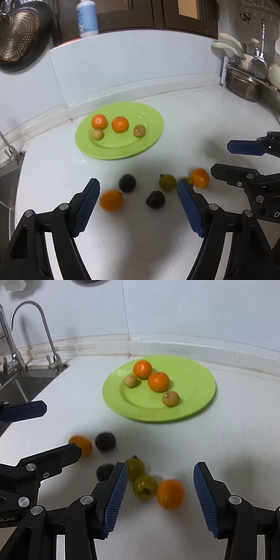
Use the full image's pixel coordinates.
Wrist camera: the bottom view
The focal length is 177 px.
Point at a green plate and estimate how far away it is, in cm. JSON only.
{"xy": [192, 388], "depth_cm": 32.7}
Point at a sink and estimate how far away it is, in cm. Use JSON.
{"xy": [12, 385], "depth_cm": 51.8}
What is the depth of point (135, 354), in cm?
46.1
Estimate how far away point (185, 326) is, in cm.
38.3
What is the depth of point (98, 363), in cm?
45.5
